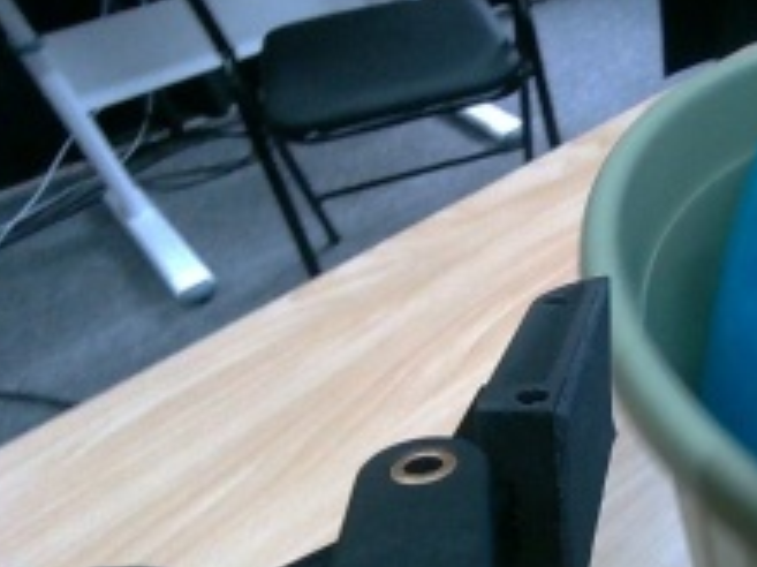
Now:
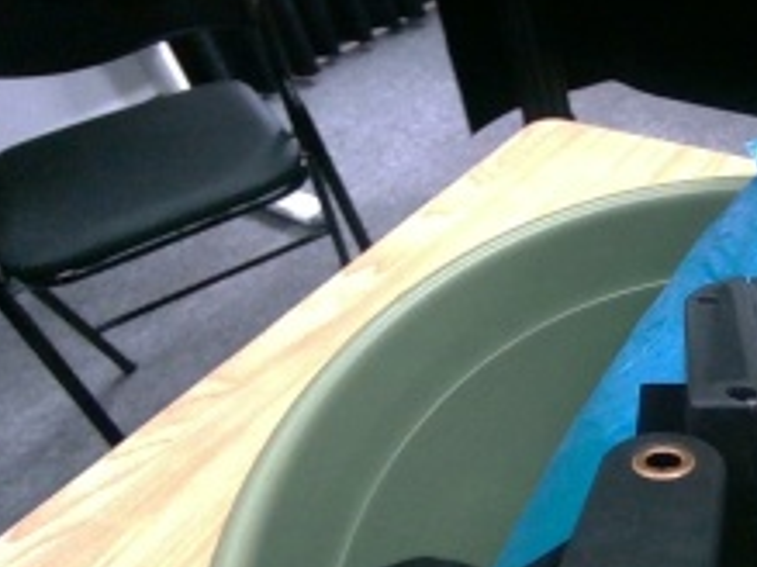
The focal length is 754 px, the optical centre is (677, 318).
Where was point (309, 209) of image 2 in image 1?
[506, 125]
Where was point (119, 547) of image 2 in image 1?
[370, 324]
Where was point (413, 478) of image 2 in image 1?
[698, 228]
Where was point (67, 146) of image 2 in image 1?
[327, 30]
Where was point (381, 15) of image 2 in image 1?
out of view
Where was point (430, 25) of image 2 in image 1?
out of view
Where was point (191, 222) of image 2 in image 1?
[418, 109]
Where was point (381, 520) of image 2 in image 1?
[674, 249]
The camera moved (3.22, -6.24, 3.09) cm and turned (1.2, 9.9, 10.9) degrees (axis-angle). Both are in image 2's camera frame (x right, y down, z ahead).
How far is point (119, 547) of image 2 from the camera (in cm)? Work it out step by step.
In image 1: (370, 324)
Lens distortion: small
Without the rotation = (370, 324) rotated by (-1.2, -9.9, -10.9) degrees = (214, 418)
Parallax in y = 418 - 547 = -129 px
Pixels from centre = 418 - 318 = 100 px
Depth = (focal length · move down - pixels from centre · move ahead) / parallax = (754 · (-6.24) - 100 · 3.09) / (-129) = (-4704.96 - 309) / (-129) = -5013.96 / (-129) = 38.9 cm
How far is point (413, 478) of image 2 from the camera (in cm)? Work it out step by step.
In image 1: (698, 228)
Lens distortion: small
Without the rotation = (698, 228) rotated by (-1.2, -9.9, -10.9) degrees = (552, 253)
Parallax in y = 253 - 478 = -225 px
Pixels from centre = 253 - 318 = -65 px
Depth = (focal length · move down - pixels from centre · move ahead) / parallax = (754 · (-6.24) - (-65) · 3.09) / (-225) = (-4704.96 - (-200.85)) / (-225) = -4504.11 / (-225) = 20.0 cm
